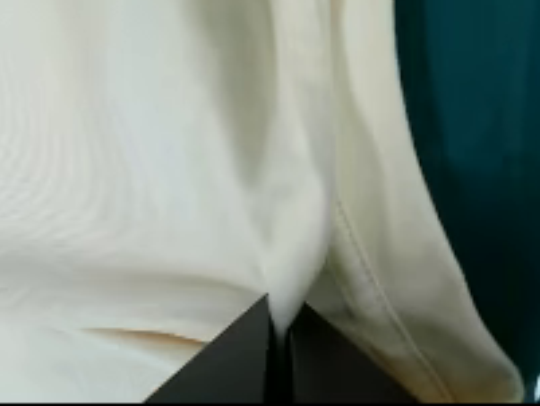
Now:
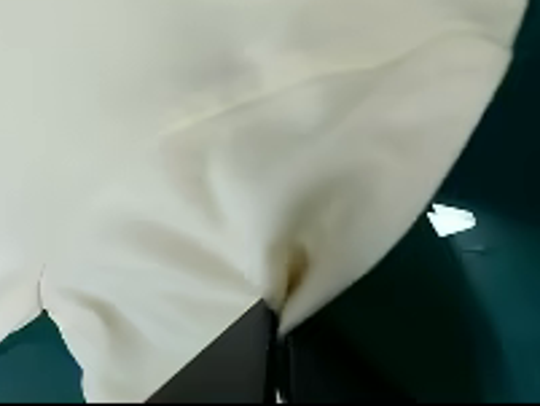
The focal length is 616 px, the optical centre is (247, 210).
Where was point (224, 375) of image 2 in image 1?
on the gripper
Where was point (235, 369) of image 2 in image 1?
on the gripper
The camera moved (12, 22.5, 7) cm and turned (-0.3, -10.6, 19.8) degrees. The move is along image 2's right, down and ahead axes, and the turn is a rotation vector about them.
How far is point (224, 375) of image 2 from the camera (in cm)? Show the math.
Match in image 1: it moves with the camera, so can't triangulate
Depth by eye ≈ 11.7 cm
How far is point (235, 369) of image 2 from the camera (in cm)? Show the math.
Match in image 1: it moves with the camera, so can't triangulate
Depth by eye ≈ 12.0 cm
